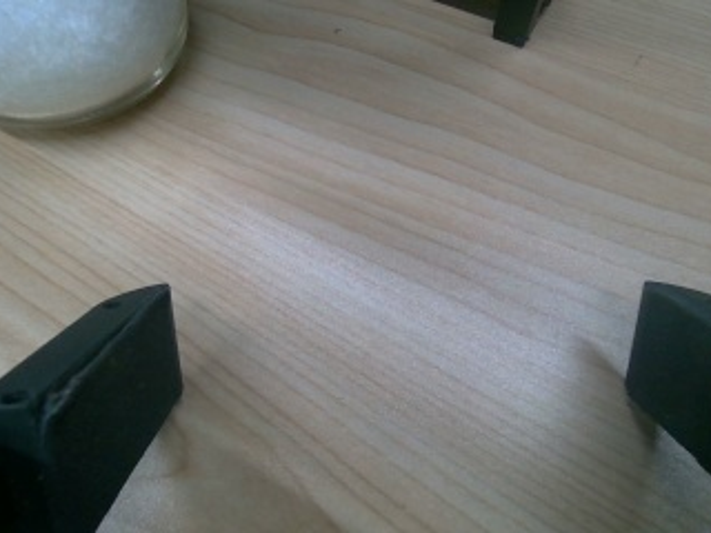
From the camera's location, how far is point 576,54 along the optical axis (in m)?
0.115

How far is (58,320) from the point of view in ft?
0.277

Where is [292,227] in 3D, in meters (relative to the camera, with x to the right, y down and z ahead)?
(-0.012, -0.007, 0.093)

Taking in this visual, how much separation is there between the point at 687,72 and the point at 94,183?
135 mm

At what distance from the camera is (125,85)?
9.7 cm

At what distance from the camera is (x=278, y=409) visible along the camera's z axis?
0.077m

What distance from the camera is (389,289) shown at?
0.087 metres

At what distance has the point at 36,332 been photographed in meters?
0.083

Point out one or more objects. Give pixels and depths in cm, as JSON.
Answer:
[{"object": "white-filled jar", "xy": [29, 56], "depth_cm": 8.6}]

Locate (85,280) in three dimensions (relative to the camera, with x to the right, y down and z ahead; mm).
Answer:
(-49, 3, 88)

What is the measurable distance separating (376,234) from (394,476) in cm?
4.2

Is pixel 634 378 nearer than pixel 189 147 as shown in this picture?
Yes

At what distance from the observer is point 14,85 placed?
0.089 m

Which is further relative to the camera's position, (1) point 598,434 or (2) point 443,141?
(2) point 443,141

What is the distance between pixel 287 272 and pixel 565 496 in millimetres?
57

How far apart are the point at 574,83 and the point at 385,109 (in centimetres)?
4.5

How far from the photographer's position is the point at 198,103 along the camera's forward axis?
108 mm
